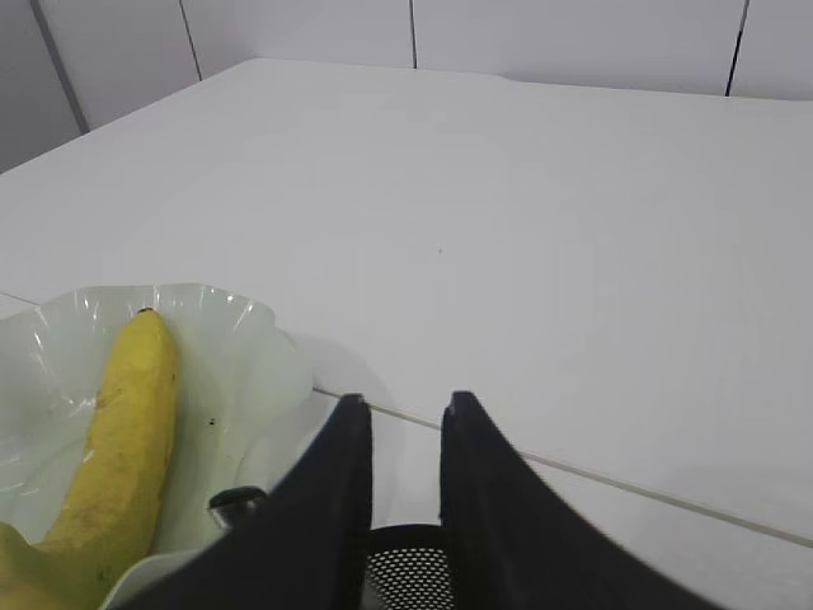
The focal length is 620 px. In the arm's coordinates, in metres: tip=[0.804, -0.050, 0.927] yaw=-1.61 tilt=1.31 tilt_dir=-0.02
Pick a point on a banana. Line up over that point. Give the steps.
Banana: pixel (121, 445)
Where the gripper would land: (420, 608)
Offset right in the picture ~ -0.140 m
Offset up in the picture ~ 0.108 m
Picture right, in the arm's axes = (cos(yaw), sin(yaw)) = (cos(-1.61), sin(-1.61)) = (-0.039, -0.999)
Picture up, in the arm's axes = (-sin(yaw), cos(yaw)) = (0.999, -0.039)
Move = offset right * picture right + offset up * picture up = -0.140 * (-0.039, -0.999) + 0.108 * (0.999, -0.039) = (0.113, 0.136) m
New position = tip + move = (0.804, -0.050) + (0.113, 0.136) = (0.917, 0.086) m
Length of the move = sqrt(0.113**2 + 0.136**2) = 0.177 m
Lined up already (within 0.02 m)? 0.177 >= 0.02, so no
